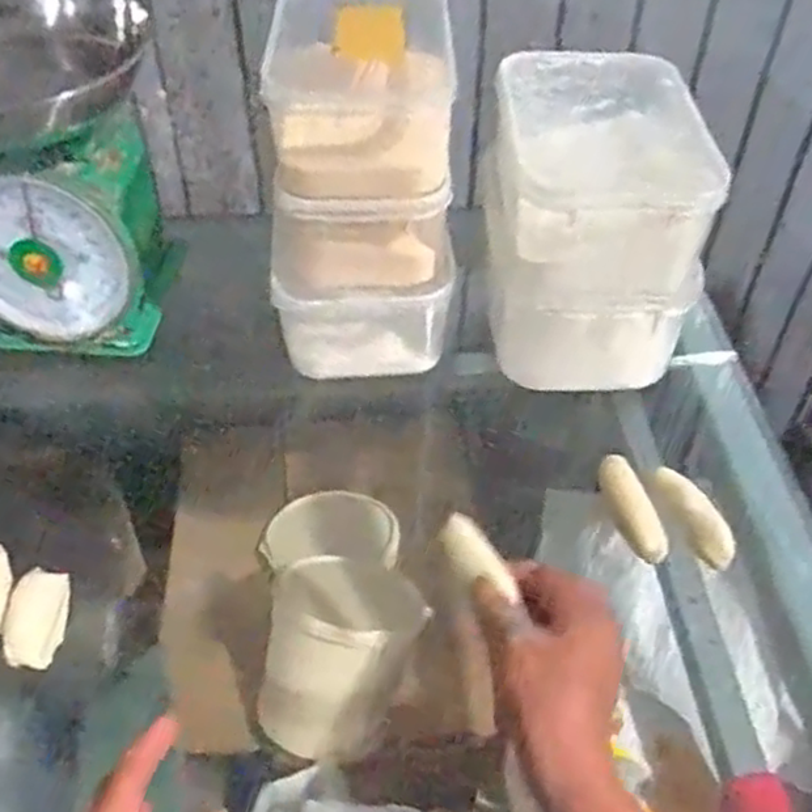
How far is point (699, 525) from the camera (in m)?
0.547
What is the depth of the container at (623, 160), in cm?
61.1
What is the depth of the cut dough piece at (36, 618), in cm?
50.7
